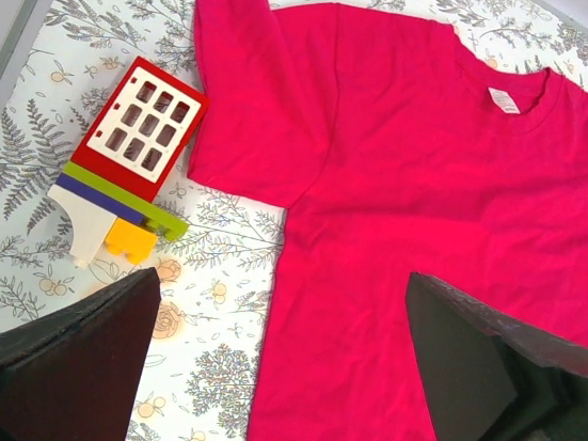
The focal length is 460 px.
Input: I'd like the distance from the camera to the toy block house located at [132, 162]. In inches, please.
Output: 13.1 in
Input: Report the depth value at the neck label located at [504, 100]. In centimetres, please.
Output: 50.5 cm
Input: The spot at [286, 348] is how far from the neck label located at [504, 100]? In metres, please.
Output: 0.358 m
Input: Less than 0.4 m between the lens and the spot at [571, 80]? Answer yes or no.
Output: no
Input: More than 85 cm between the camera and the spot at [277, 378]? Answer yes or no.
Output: no
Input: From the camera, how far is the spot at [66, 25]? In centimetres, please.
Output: 36.1 cm
